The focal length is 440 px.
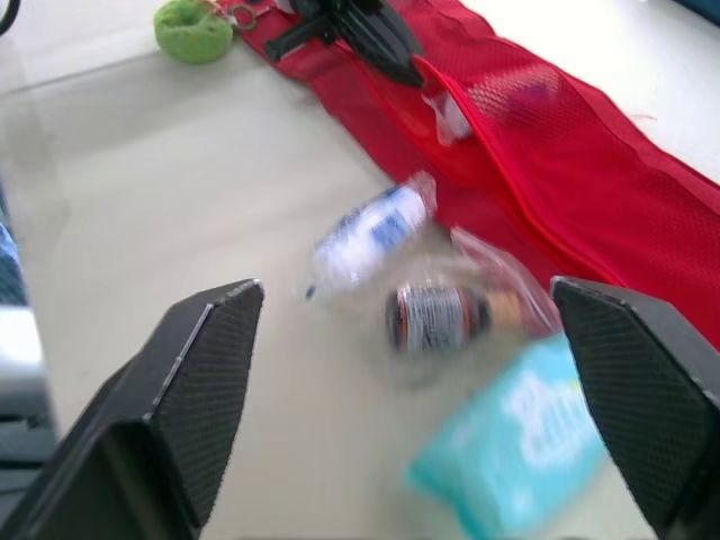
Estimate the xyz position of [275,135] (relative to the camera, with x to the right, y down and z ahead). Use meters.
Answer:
(-0.058, -0.090, 0.294)

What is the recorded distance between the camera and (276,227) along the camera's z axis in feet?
0.819

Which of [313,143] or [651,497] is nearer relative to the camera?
[651,497]

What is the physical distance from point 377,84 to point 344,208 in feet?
0.341

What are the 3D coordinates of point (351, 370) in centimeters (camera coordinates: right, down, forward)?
(-0.5, 4.7, 20.5)

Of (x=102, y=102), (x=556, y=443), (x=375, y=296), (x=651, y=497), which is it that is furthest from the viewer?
(x=102, y=102)

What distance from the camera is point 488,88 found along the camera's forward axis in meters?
0.292

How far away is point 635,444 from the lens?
0.073m

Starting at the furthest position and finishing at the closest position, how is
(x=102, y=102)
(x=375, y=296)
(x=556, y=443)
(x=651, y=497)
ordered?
(x=102, y=102) > (x=375, y=296) > (x=556, y=443) > (x=651, y=497)

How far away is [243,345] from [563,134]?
281mm

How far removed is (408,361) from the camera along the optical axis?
0.685 ft

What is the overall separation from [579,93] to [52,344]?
14.27 inches

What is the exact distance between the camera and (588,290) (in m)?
0.088

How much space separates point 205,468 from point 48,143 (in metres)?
0.302

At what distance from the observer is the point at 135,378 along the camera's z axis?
6.1 centimetres

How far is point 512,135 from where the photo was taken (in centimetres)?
28.6

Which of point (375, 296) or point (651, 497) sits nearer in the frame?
point (651, 497)

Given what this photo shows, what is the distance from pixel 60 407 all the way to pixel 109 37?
30.5cm

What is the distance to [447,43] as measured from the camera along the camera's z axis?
1.155 ft

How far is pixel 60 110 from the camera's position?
30.1 centimetres

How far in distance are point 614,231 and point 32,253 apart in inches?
12.73

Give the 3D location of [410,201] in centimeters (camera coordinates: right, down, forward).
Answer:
(2.6, -3.7, 23.6)

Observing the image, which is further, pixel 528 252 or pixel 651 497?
pixel 528 252
